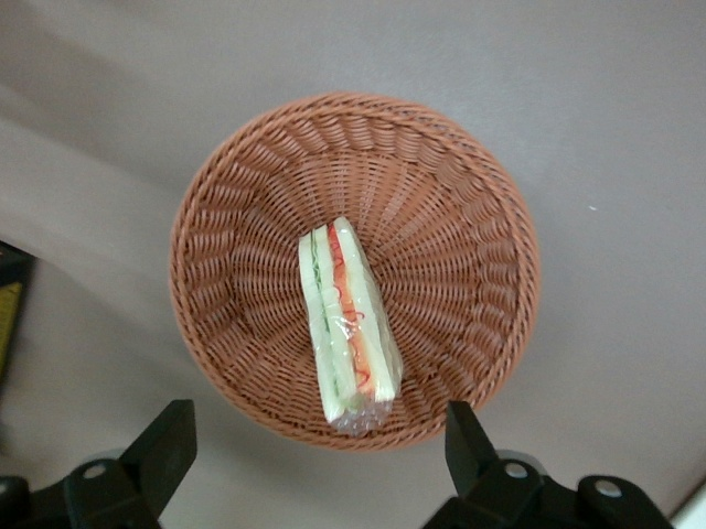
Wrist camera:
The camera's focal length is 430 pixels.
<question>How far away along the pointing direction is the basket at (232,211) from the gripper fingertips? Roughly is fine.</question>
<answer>0.21 metres</answer>
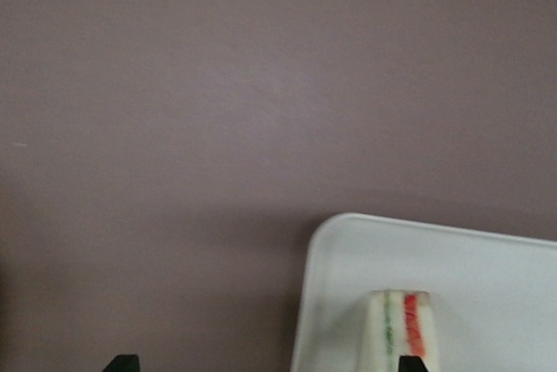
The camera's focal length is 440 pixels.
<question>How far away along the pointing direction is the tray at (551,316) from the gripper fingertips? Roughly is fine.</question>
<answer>0.20 metres</answer>
